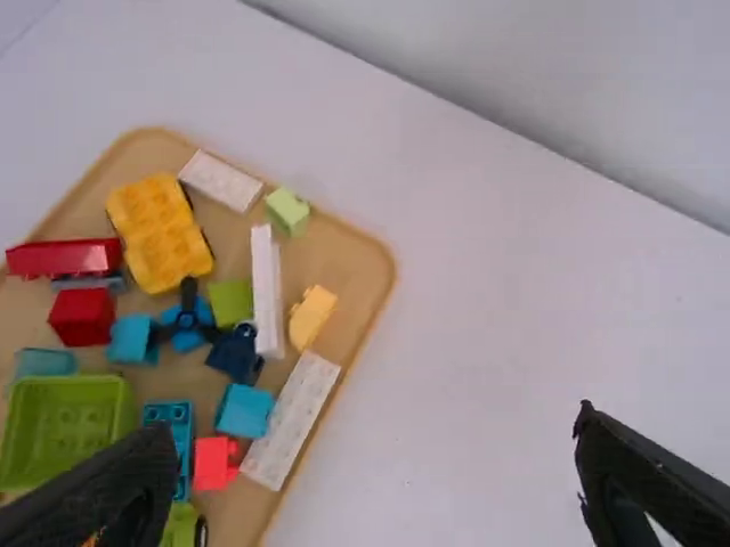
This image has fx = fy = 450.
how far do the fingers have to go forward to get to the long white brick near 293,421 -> Something like 17 centimetres.
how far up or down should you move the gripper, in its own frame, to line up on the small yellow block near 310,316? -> Go 10 centimetres down.
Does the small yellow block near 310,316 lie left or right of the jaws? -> I'm going with left.
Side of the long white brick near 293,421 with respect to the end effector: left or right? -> Left!
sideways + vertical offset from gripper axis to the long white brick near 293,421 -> It's 6 centimetres left and 16 centimetres down in the gripper's frame.
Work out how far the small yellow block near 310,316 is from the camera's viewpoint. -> Roughly 33 centimetres from the viewpoint.
